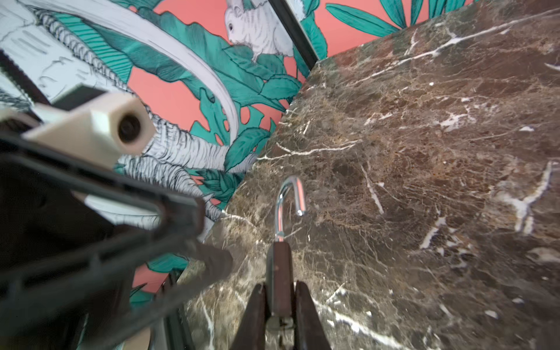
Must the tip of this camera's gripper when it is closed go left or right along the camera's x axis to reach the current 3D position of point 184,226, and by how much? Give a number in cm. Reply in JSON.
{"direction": "left", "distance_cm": 3.2}

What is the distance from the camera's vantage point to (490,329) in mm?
152

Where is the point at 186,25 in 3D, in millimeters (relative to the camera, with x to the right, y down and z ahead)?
(-207, -330, 444)

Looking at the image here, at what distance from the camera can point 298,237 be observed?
31.5 centimetres

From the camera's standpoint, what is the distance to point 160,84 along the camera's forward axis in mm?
435

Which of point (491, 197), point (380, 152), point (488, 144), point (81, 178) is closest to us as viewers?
point (81, 178)

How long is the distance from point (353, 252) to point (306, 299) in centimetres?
19.7

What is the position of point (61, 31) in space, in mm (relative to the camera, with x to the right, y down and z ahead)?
(-372, -243, 339)

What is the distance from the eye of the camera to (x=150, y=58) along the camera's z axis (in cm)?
41.5

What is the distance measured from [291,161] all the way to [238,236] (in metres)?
0.190

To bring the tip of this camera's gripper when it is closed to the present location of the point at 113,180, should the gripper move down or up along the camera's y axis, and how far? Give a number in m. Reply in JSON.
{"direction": "up", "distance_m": 0.051}

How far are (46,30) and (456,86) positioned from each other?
2.125 feet

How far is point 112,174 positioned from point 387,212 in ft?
0.876

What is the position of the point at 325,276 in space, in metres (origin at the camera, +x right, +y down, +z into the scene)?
(0.062, 0.116, 0.255)

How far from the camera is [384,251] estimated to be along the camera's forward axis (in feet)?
0.743

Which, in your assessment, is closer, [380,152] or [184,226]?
[184,226]

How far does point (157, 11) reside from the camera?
1.344ft

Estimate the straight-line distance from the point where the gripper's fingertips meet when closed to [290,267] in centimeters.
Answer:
1.8

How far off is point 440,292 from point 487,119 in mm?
194

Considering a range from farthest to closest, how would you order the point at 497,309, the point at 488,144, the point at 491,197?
the point at 488,144
the point at 491,197
the point at 497,309

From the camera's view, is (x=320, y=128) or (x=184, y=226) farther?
(x=320, y=128)

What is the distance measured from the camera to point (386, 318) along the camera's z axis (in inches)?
7.69

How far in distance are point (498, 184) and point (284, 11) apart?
61.5 centimetres

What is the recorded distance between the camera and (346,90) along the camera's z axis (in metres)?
0.435

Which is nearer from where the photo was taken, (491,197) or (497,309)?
(497,309)

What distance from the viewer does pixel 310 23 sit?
56.1 centimetres

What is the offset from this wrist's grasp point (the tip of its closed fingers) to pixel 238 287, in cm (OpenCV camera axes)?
(-6.8, 12.2, 24.9)
